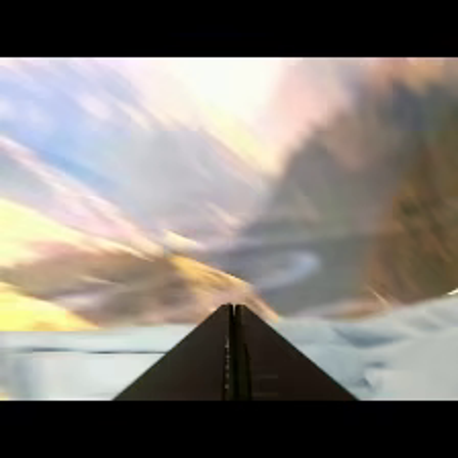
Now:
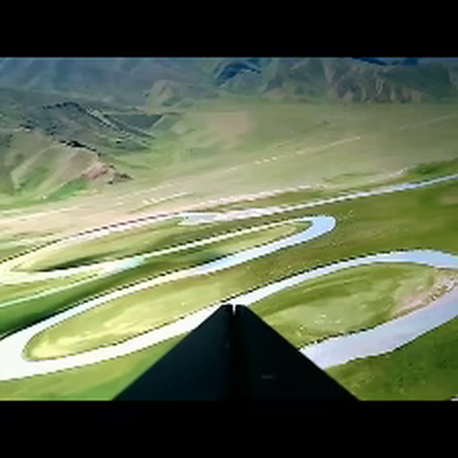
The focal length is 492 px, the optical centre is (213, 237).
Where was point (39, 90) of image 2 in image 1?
out of view
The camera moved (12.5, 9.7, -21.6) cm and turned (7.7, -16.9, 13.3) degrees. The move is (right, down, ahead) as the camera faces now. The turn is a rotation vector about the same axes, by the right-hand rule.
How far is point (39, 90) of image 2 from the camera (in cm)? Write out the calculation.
Same point in image 1: out of view, so can't triangulate
Depth ≈ 57.6 cm
